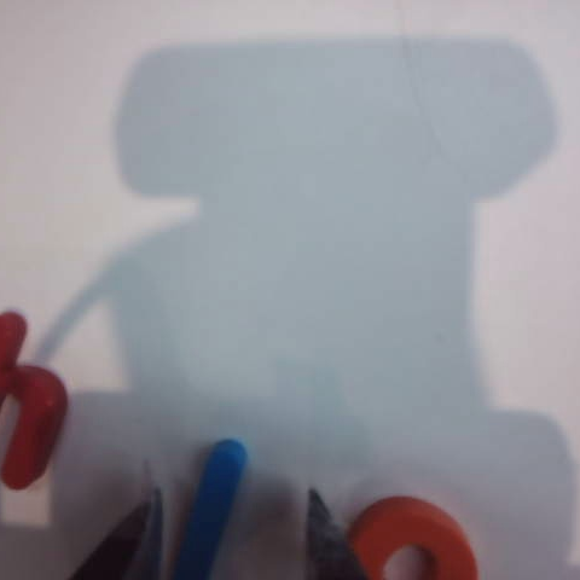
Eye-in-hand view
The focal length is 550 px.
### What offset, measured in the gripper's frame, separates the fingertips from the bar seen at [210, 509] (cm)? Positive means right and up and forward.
-0.5, -0.9, 0.5

